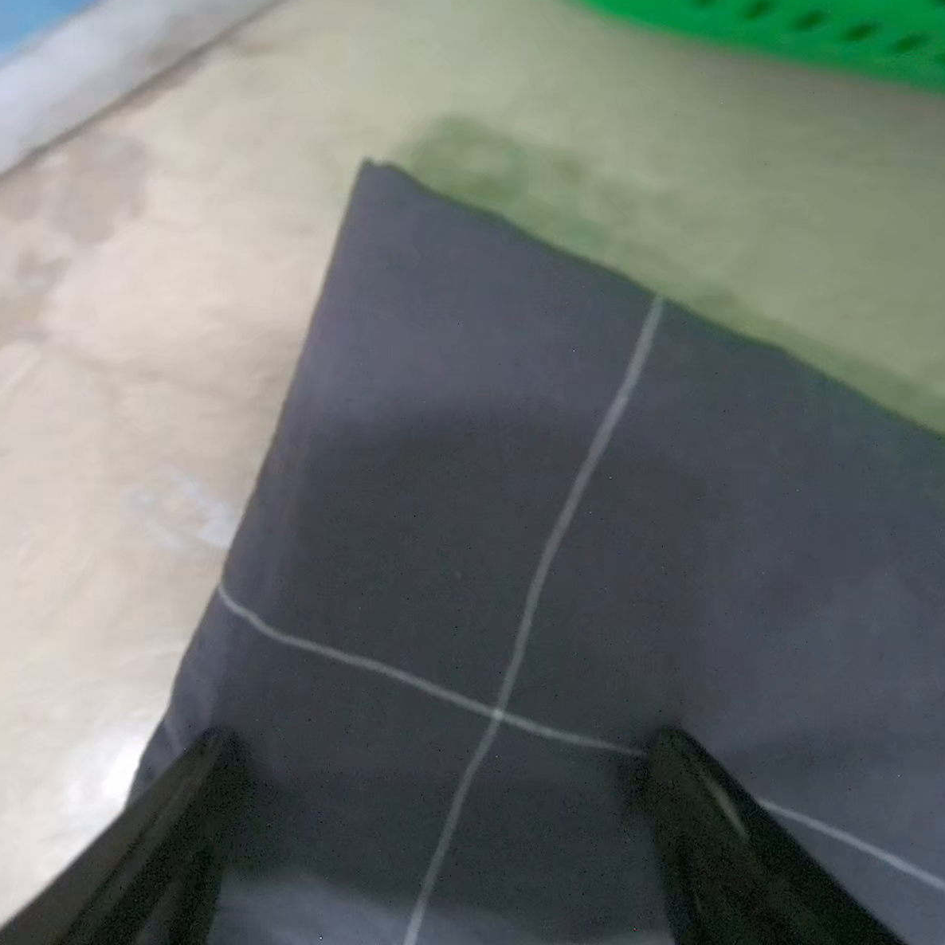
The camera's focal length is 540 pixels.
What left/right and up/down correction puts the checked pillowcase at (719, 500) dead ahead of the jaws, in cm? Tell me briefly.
That's 4.9 cm right and 3.9 cm up.

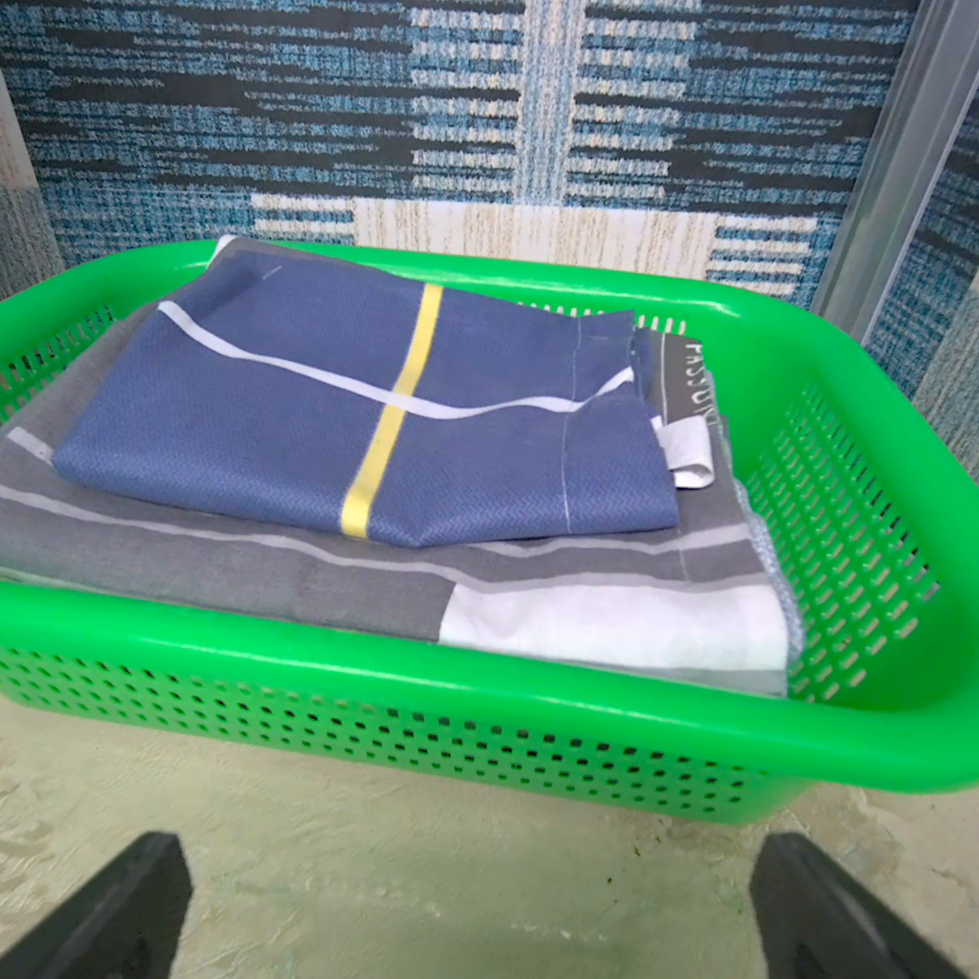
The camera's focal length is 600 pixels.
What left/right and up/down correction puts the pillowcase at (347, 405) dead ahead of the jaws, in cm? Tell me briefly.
That's 5.1 cm left and 2.0 cm up.

